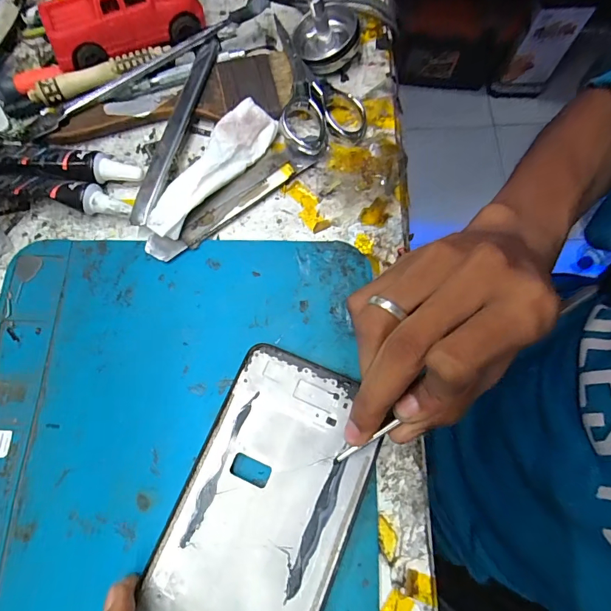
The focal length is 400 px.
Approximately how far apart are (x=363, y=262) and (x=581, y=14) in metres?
1.295

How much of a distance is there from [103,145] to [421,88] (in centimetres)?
123.7

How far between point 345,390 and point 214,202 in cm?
12.3

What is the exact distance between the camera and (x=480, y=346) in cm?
14.6

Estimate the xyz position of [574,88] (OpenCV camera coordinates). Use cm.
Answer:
(83.1, -67.5, 129.2)

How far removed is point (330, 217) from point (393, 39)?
145mm

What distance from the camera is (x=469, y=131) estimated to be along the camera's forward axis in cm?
128.1

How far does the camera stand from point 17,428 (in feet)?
0.621

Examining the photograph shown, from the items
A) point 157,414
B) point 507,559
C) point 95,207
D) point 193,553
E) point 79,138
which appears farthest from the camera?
point 507,559

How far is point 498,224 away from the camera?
228 mm

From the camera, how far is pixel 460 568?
433 millimetres

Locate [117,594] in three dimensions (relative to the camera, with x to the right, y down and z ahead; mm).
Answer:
(-71, 109, 148)

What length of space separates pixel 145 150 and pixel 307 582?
232 mm

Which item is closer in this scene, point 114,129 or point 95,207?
point 95,207

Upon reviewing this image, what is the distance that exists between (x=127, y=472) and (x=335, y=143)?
20.7cm

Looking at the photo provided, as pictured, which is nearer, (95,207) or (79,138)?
(95,207)

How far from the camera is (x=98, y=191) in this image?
0.216 metres

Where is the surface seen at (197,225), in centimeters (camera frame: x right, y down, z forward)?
(-5.9, -4.4, 21.7)

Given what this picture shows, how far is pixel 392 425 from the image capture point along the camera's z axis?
0.176 metres

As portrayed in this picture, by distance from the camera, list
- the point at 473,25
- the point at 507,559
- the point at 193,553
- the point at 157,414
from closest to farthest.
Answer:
the point at 193,553, the point at 157,414, the point at 507,559, the point at 473,25

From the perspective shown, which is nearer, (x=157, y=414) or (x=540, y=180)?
(x=157, y=414)

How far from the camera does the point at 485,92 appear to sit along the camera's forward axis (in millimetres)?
1255

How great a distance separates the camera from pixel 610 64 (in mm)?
1306
